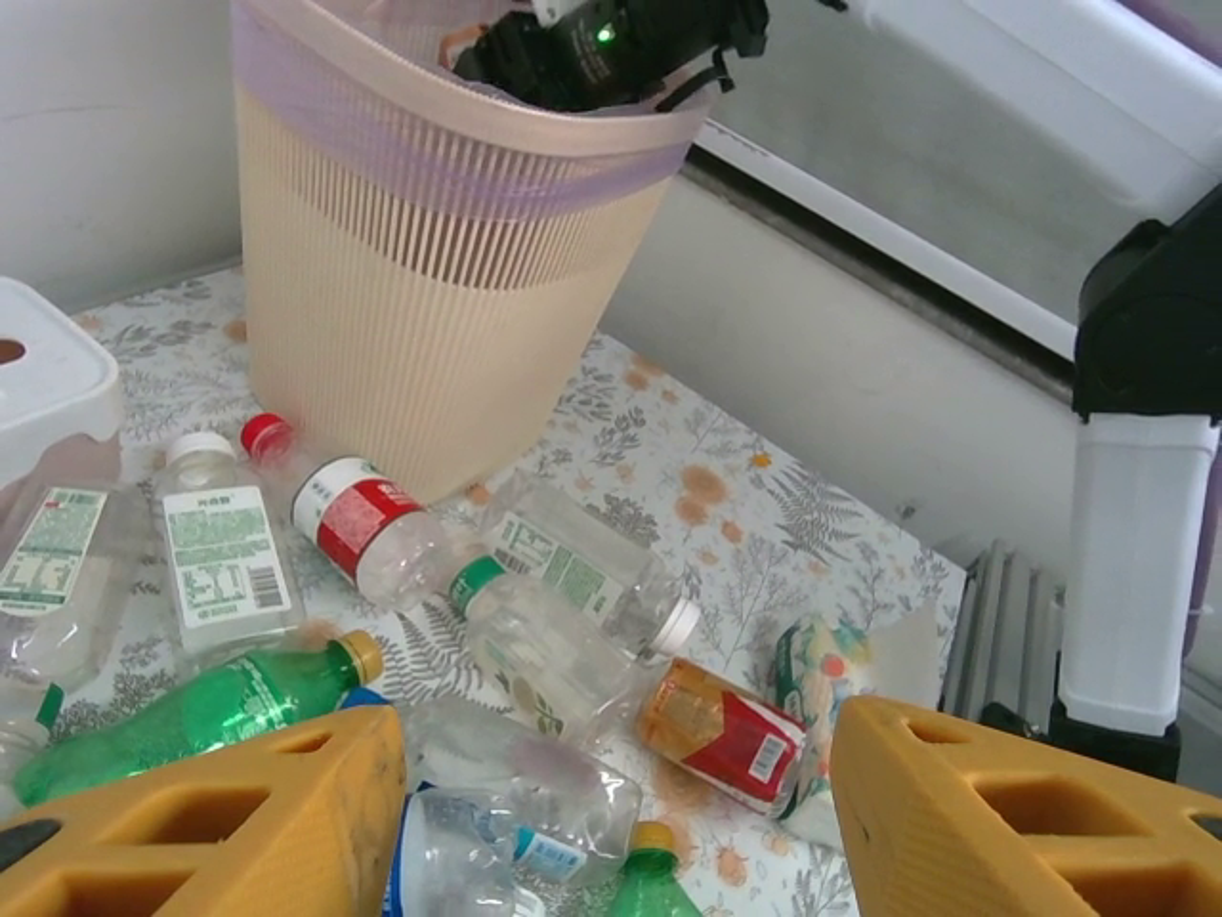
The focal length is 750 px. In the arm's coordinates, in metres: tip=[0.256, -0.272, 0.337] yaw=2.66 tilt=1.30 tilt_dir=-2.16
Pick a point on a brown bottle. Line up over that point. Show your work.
Brown bottle: at (728, 730)
Where the gripper would land: below the image
Gap right in the image ≈ 0.167 m
Gap up in the image ≈ 0.168 m
Image right, in the arm's axes = (cos(yaw), sin(yaw)) = (cos(2.66), sin(2.66)) = (-0.886, 0.463)
Image up, in the arm's axes = (-sin(yaw), cos(yaw)) = (-0.463, -0.886)
Move = gap right × image right + gap up × image up = 0.167 × (-0.886, 0.463) + 0.168 × (-0.463, -0.886) = (-0.226, -0.072) m
New position = tip + move = (0.256, -0.272) + (-0.226, -0.072) = (0.030, -0.344) m
Length of the move = √((-0.226)² + (-0.072)²) = 0.237 m
Already lined up (within 0.02 m)? 0.237 ≥ 0.02, so no
